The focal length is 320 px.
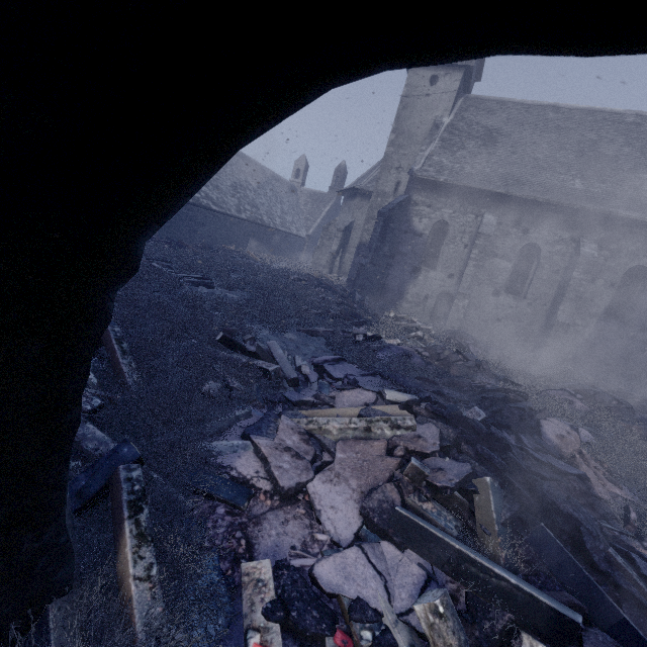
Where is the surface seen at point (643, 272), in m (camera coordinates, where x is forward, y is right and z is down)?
(14.51, 14.35, -2.29)

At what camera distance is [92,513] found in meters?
2.21

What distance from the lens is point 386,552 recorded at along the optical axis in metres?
2.78

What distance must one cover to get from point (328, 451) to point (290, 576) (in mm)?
1650

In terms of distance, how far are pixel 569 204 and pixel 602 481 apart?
14.2 metres

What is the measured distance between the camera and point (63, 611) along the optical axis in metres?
1.67

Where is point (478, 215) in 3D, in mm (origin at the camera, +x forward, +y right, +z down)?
(16250, 7795, -5408)

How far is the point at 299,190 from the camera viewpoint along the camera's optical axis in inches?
1679

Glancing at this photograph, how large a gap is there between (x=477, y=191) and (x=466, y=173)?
117 centimetres

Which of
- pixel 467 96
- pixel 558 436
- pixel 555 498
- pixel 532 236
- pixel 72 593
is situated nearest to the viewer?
pixel 72 593

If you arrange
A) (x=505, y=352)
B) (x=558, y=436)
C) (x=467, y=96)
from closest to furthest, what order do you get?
1. (x=558, y=436)
2. (x=505, y=352)
3. (x=467, y=96)

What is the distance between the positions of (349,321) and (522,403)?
226 inches

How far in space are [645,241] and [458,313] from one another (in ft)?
27.1

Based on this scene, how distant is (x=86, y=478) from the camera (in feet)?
7.63

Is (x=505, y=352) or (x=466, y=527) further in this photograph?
(x=505, y=352)

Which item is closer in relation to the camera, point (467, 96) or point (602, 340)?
point (602, 340)

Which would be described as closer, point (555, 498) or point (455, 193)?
point (555, 498)

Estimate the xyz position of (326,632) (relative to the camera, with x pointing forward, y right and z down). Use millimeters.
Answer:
(2076, 16, 1982)

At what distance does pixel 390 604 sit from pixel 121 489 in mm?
2084

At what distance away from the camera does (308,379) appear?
5.84 meters

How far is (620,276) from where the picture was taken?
14547 mm

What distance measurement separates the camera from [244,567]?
7.73ft

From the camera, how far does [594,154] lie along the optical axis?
15914 mm
